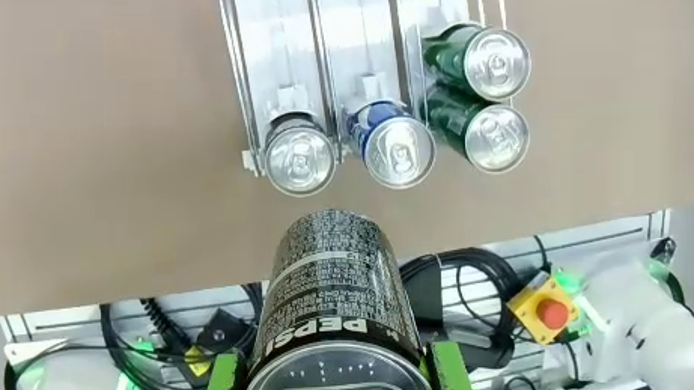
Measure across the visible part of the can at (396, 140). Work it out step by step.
Physical span ≈ 4.9 cm
Opposite edges: (363, 161), (422, 125)
Span in the image = sqrt((422 - 363)^2 + (161 - 125)^2) = 69 px
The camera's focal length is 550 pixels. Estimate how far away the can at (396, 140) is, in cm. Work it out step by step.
Distance from the camera = focal length * physical span / span in the image = 550 * 4.9 / 69 = 39.1 cm
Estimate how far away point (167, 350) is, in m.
0.739
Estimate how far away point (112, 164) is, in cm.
51.3
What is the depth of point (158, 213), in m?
0.533
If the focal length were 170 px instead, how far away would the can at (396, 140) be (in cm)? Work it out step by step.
Distance from the camera = focal length * physical span / span in the image = 170 * 4.9 / 69 = 12.1 cm
